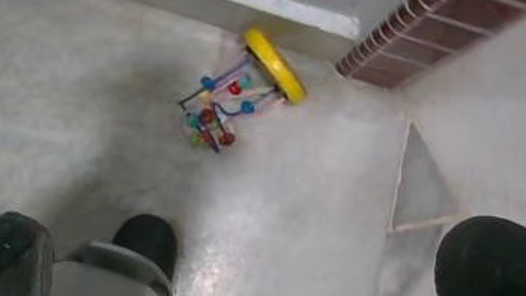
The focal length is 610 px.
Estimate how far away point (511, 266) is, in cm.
8.2
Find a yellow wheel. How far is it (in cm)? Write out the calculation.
Position in the image: (262, 48)
Edges: (247, 29), (301, 100)
Apparent span = sqrt((301 - 247)^2 + (100 - 29)^2) = 89 px
Real span: about 8.4 cm
Distance from the camera = focal length * real span / apparent span = 610 * 8.4 / 89 = 57.6 cm
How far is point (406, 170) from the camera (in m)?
0.66
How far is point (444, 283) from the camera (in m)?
0.10
